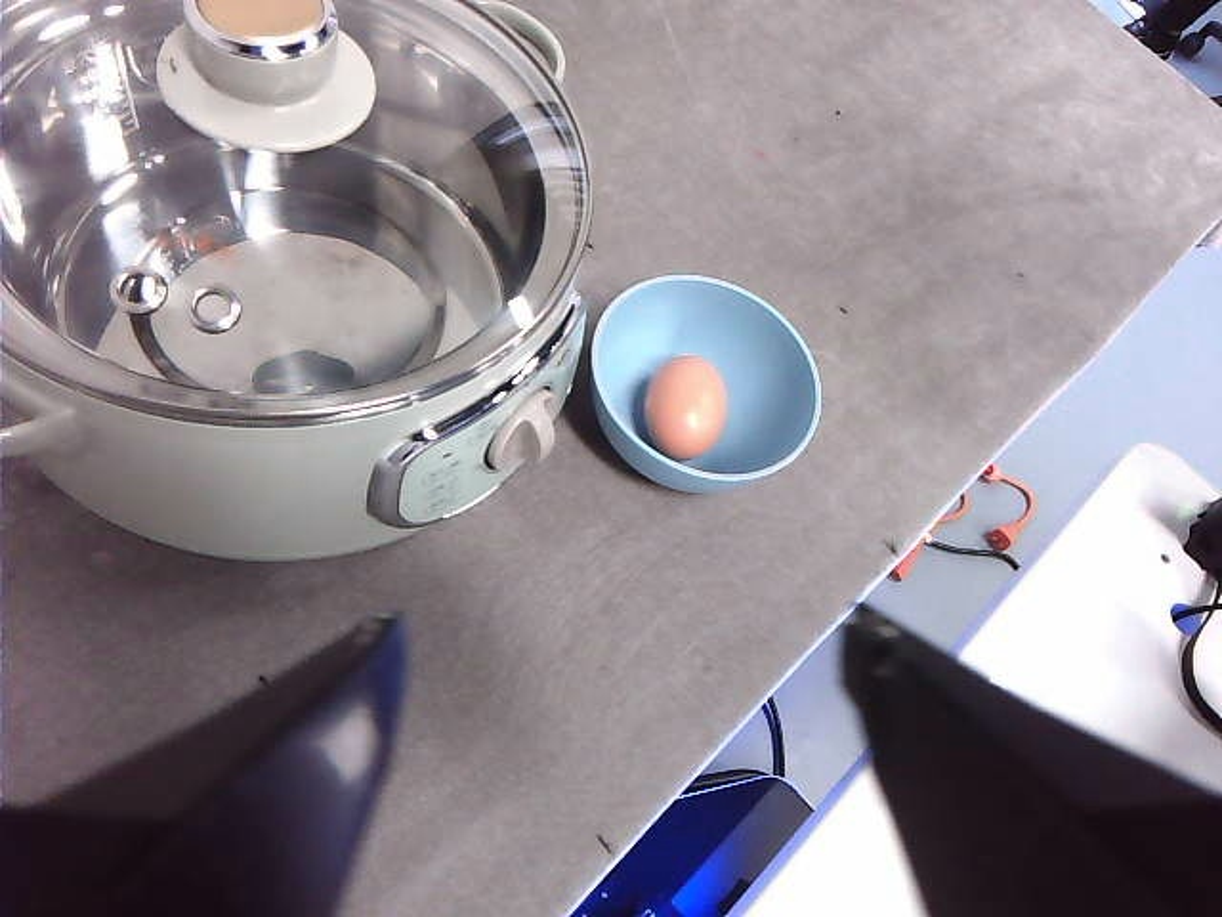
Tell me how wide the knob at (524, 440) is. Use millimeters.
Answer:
35 mm wide.
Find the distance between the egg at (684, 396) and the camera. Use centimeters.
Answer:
Looks like 44.3 cm.
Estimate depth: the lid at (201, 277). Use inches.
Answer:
I'd say 15.8 in.
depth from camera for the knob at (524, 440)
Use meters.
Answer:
It's roughly 0.339 m from the lens.
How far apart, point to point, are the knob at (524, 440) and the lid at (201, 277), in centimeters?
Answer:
It's about 18.5 cm.
